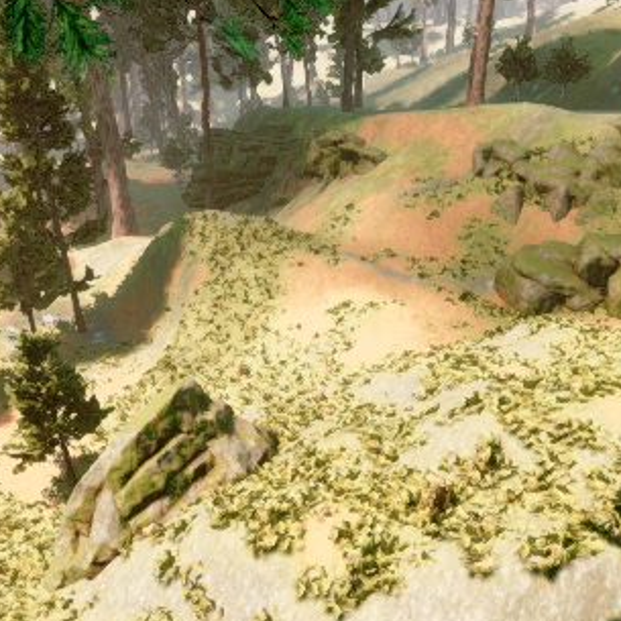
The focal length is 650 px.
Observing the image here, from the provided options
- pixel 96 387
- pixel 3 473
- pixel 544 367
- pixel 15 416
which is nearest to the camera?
pixel 544 367

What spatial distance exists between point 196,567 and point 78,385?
478 inches

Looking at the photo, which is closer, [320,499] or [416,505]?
[416,505]

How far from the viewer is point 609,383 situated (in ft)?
54.9

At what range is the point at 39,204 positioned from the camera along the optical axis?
3431cm

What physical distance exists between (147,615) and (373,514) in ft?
17.4

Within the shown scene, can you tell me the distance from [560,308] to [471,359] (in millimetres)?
11825

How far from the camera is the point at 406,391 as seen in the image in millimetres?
20393

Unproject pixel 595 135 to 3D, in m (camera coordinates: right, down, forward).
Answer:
(15.06, -9.04, 35.49)

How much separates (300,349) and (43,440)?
10.8m

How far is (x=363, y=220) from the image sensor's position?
38.2m

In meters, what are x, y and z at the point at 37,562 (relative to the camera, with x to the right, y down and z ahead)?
(-7.58, 7.06, 17.49)

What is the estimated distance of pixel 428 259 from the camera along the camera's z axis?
3471 centimetres

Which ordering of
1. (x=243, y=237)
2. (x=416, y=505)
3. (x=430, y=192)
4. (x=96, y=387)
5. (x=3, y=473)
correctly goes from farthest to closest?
(x=430, y=192), (x=243, y=237), (x=96, y=387), (x=3, y=473), (x=416, y=505)

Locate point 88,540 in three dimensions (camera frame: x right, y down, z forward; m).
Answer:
(-5.59, 5.84, 15.92)

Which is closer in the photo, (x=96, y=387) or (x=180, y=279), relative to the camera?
(x=96, y=387)

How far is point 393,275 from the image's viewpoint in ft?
105

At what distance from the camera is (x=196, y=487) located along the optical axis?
16.1 meters

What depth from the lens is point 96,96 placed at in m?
45.2

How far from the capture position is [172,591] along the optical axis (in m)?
13.3

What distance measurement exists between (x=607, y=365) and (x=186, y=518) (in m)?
12.0

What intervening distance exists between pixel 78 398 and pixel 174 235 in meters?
16.6

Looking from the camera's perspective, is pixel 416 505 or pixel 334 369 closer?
pixel 416 505
